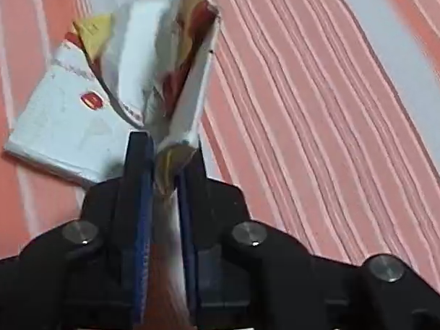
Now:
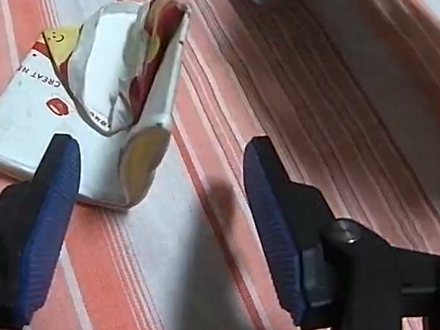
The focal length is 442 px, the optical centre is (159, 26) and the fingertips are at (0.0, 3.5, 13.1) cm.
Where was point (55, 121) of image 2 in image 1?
[90, 116]
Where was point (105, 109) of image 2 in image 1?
[138, 103]
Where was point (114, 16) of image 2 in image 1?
[146, 5]
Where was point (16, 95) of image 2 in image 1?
[51, 89]
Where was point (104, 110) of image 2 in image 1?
[138, 103]
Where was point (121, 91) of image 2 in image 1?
[154, 85]
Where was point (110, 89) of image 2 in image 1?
[143, 82]
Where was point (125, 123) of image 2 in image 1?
[158, 116]
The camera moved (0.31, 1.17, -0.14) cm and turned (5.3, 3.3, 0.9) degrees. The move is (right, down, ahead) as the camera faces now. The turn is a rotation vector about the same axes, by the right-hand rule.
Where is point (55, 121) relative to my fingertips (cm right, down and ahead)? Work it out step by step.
Match in image 1: (90, 116)
Lens distortion: small
With the camera's turn undone = (90, 116) rotated by (-5.3, -3.3, -0.9) degrees = (63, 162)
Parallax in y = 162 - 121 = 41 px
Pixels from centre = 162 - 26 = 136 px
Depth = (focal length * move down - pixels from centre * move ahead) / parallax = (442 * 1.17 - 136 * (-0.14)) / 41 = (517.14 - (-19.04)) / 41 = 536.18 / 41 = 13.1 cm
Right of the camera = (x - centre x) * depth / focal length = (55 - 159) * 13.1 / 442 = -3.1 cm
Down from the camera = (y - centre y) * depth / focal length = (121 - 26) * 13.1 / 442 = 2.8 cm
Offset = (right, down, depth) - fingertips = (-3.1, 2.8, 13.1) - (0.0, 3.5, 13.1) = (-3.1, -0.7, 0.0) cm
Would the fingertips close on that exact spot? maybe
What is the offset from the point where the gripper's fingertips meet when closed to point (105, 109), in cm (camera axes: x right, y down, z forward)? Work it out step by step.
Match in image 1: (138, 103)
Lens distortion: small
With the camera's turn undone = (138, 103) rotated by (-5.3, -3.3, -0.9) degrees = (113, 147)
Parallax in y = 147 - 109 = 38 px
Pixels from centre = 147 - 26 = 121 px
Depth = (focal length * move down - pixels from centre * move ahead) / parallax = (442 * 1.17 - 121 * (-0.14)) / 38 = (517.14 - (-16.94)) / 38 = 534.08 / 38 = 14.1 cm
Right of the camera = (x - centre x) * depth / focal length = (105 - 159) * 14.1 / 442 = -1.7 cm
Down from the camera = (y - centre y) * depth / focal length = (109 - 26) * 14.1 / 442 = 2.6 cm
Offset = (right, down, depth) - fingertips = (-1.7, 2.6, 14.1) - (0.0, 3.5, 13.1) = (-1.7, -0.9, 1.0) cm
Would the fingertips close on that exact spot? maybe
